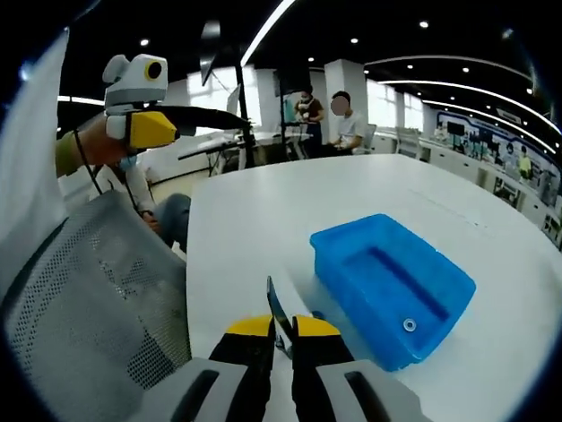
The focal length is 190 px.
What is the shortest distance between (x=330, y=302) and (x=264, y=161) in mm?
2711

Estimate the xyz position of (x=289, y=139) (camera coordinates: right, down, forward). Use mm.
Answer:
(100, -814, 2040)

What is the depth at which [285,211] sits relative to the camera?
1.228 ft

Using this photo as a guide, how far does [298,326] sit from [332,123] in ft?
13.788

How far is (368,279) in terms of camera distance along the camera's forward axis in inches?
7.84

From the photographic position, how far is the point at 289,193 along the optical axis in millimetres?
459

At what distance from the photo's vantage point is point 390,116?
4.351 m

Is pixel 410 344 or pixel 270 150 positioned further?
pixel 270 150

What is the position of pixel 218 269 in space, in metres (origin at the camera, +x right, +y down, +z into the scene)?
(-0.085, 0.078, 0.238)

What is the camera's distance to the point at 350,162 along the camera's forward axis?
734 millimetres

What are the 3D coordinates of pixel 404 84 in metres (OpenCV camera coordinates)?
(3.513, -3.720, 3.661)

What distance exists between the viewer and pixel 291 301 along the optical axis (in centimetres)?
18.6

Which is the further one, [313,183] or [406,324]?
[313,183]

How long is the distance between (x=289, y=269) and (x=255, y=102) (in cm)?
438.5

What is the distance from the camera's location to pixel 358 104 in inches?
123.98

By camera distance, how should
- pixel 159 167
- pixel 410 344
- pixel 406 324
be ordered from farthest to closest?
pixel 159 167, pixel 406 324, pixel 410 344

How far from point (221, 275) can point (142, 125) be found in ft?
0.638

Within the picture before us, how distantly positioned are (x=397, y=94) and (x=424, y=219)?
6128 mm

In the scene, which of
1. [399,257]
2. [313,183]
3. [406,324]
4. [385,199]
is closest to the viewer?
[406,324]

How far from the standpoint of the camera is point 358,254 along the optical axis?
0.781 feet

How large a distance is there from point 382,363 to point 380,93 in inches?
229.76

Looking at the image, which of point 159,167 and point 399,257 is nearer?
point 399,257

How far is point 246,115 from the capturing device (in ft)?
2.656
